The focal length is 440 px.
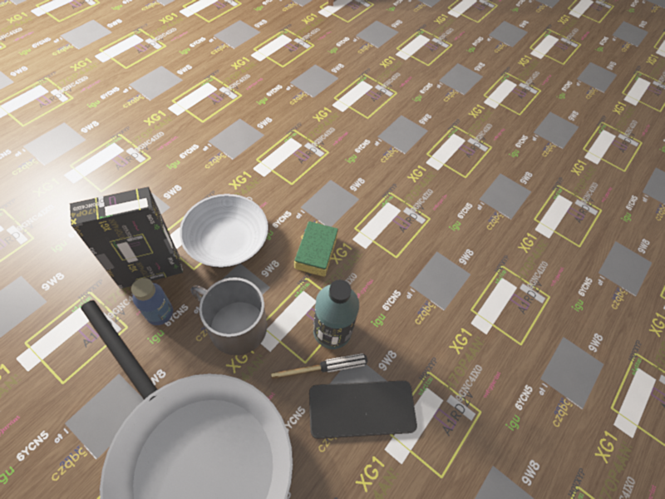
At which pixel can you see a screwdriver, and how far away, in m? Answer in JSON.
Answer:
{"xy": [327, 366], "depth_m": 0.679}

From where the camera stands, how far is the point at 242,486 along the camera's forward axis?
600 mm

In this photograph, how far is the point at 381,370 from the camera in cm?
69.8

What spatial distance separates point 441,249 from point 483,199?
0.159 meters

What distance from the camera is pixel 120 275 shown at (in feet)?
2.318

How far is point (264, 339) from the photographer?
71.1cm

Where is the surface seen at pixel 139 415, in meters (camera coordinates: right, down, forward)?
(-0.264, 0.226, 0.607)

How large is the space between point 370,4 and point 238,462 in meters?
1.164

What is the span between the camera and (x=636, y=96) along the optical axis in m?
1.092

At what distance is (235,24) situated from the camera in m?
1.131

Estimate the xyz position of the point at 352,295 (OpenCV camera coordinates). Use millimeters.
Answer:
(27, 65, 621)

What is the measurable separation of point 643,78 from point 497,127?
46.9cm

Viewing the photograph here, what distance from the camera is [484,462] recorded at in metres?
0.640

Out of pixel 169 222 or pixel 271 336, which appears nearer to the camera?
pixel 271 336

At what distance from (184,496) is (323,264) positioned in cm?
38.8

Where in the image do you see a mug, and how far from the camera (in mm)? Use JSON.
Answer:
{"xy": [233, 314], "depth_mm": 725}

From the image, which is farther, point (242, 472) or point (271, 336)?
point (271, 336)

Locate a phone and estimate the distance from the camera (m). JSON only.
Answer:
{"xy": [362, 409], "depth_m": 0.658}

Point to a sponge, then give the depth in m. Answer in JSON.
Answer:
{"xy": [316, 249], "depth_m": 0.768}

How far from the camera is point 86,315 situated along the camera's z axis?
64.1cm
